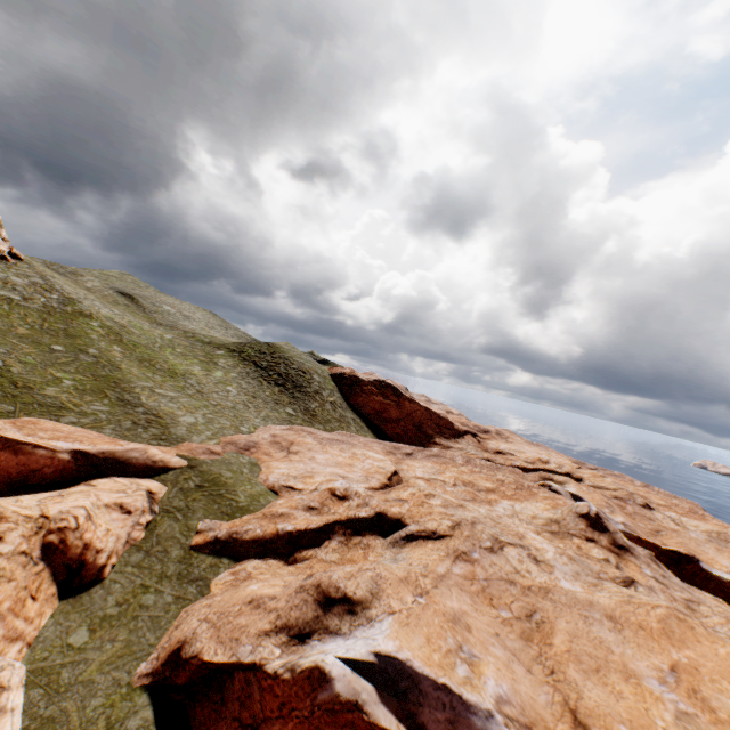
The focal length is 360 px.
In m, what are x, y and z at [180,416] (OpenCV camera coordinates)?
(-16.02, 4.51, 31.75)

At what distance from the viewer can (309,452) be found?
35500mm

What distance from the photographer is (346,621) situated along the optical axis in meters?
15.1

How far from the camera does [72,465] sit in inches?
813

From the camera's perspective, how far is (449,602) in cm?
1697

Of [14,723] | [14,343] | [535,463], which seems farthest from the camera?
[535,463]

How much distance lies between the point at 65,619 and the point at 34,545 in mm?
3340

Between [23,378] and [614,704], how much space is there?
3952 cm

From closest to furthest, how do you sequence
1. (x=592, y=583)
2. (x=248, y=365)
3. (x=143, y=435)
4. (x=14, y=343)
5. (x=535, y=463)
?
(x=592, y=583) < (x=143, y=435) < (x=14, y=343) < (x=248, y=365) < (x=535, y=463)

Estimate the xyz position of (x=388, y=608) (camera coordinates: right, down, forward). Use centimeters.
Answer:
(99, 1034, 1549)

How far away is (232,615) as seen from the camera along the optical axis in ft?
51.5

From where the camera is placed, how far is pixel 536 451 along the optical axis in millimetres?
67750

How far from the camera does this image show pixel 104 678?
45.6 ft

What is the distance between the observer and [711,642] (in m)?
18.5

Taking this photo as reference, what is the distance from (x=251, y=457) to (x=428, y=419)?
118ft

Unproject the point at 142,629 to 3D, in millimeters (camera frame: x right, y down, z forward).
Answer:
(-9785, 11586, 16016)

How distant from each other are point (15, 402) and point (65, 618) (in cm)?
1678

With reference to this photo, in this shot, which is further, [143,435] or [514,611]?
[143,435]

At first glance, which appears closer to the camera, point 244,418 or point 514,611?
point 514,611

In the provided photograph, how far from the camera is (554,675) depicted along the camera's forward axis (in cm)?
1565

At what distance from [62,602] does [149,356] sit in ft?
97.9

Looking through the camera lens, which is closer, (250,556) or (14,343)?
(250,556)

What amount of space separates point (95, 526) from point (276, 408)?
26987 millimetres
